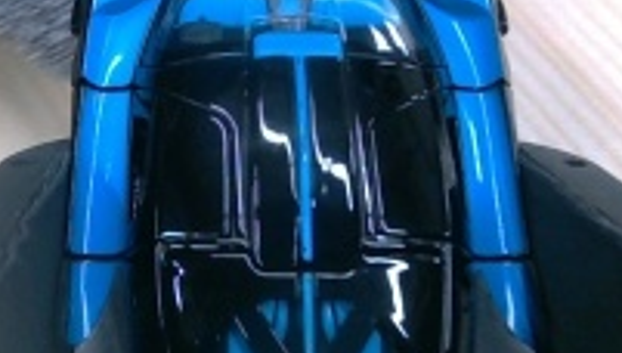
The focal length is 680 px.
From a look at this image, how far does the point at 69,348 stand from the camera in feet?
0.236

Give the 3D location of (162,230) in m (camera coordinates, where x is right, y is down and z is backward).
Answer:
(-0.017, 0.006, -0.074)

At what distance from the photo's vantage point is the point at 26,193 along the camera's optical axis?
0.073 m

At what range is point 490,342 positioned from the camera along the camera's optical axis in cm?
7.9

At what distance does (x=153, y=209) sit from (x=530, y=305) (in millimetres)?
45

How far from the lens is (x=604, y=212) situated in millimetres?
76

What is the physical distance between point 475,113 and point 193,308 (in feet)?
0.139

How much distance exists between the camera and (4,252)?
6.3 cm

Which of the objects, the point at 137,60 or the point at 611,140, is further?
the point at 611,140

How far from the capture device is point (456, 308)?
78mm

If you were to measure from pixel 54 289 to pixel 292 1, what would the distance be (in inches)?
1.80

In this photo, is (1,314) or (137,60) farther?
(137,60)

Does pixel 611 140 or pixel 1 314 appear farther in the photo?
pixel 611 140

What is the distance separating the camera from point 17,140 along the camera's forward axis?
0.173m

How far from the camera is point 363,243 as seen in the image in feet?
0.245

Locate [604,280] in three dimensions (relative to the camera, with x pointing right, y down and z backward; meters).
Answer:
(0.030, 0.011, -0.074)

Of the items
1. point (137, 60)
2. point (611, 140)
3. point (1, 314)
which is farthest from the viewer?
point (611, 140)

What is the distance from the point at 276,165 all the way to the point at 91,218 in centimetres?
2.3

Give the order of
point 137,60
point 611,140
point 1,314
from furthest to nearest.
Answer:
point 611,140 > point 137,60 > point 1,314

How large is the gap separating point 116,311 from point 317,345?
0.073ft

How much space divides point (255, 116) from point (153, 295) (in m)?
0.023

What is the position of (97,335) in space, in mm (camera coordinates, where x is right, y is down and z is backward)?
(-23, 17, -72)

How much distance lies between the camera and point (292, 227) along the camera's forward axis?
73 mm
